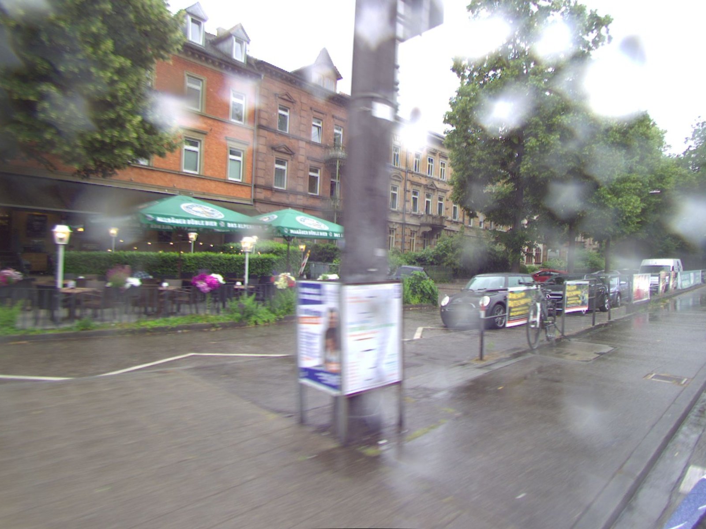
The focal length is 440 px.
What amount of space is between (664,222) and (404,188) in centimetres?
2511

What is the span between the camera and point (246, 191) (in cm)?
2740

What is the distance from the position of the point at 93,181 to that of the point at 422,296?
16562 mm

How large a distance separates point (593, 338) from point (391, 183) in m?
30.9

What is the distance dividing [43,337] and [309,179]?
28.6 m

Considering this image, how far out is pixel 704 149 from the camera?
4505 centimetres

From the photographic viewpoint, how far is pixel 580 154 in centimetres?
2163

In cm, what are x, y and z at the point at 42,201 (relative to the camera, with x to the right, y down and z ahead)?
(-1249, -244, 1799)

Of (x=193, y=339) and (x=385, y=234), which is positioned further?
(x=385, y=234)

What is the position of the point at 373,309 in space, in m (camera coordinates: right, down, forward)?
(0.72, 1.47, 14.73)

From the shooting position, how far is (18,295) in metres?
10.9

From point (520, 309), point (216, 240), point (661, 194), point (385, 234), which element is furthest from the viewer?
point (661, 194)

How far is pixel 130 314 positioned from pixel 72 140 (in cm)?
469

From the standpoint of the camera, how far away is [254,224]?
13391 millimetres

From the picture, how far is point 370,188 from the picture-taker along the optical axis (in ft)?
120

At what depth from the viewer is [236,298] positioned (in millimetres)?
12297

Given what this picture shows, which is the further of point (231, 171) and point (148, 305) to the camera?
point (231, 171)

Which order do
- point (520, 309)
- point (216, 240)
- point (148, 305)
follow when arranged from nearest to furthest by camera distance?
point (520, 309) < point (148, 305) < point (216, 240)

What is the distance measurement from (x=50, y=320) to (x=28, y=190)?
38.0 feet

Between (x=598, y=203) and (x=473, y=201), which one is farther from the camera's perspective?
(x=473, y=201)

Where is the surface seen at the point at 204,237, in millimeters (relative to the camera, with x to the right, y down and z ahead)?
(-8560, -1504, 25634)

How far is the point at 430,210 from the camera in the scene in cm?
4171

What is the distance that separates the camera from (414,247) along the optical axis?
133ft
